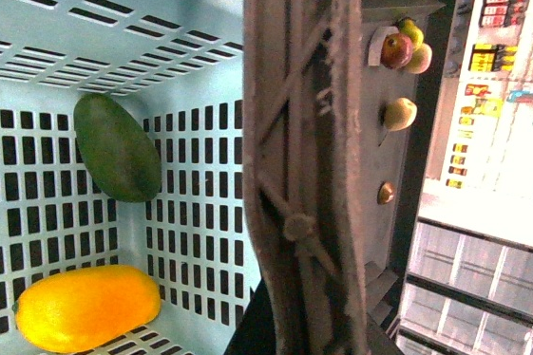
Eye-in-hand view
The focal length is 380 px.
### Planning a pinch grasp: is the avocado narrower than the 2.3 cm finger gap?
no

### Any idea how wide the mango is (cm)? Answer in a sentence.
Width-wise, the mango comes in at 6.5 cm.

### Need the avocado's length. (in cm) Answer in a sentence.
The estimated length of the avocado is 9.8 cm.

